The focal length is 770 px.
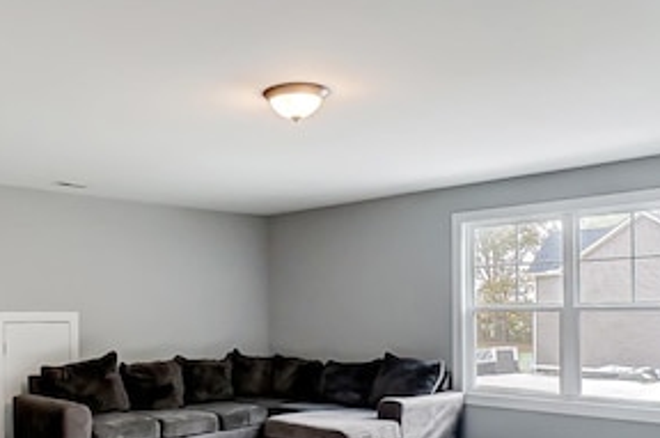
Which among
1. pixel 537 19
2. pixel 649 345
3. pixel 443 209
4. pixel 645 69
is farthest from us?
pixel 443 209

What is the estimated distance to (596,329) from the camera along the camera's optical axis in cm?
594

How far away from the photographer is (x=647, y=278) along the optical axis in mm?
5706

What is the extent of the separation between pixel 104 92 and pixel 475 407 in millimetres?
4136

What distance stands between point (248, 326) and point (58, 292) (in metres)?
2.27

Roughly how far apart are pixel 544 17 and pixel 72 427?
416 cm

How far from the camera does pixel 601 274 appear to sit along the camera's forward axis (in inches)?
235

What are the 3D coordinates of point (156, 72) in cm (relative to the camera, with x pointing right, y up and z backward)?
(-79, 66, -351)

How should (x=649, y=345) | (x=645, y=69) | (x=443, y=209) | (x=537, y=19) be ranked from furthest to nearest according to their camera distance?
(x=443, y=209) → (x=649, y=345) → (x=645, y=69) → (x=537, y=19)

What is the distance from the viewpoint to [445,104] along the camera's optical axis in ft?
13.7

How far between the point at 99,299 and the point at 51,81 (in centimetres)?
368

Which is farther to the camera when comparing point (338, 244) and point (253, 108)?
point (338, 244)

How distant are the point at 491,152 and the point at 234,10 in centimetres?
295

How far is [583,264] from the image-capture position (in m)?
6.08

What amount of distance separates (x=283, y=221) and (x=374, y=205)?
132 cm

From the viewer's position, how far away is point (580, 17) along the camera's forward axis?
3056mm

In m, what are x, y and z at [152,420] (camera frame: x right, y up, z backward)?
(-1.41, -1.60, -5.89)

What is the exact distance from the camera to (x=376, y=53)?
3361mm

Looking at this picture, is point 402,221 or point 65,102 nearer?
point 65,102

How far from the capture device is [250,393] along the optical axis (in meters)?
7.43

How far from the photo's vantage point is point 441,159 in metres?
5.61

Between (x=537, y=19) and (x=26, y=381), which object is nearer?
(x=537, y=19)

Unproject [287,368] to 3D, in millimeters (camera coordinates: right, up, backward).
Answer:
(-429, -1471, -7491)
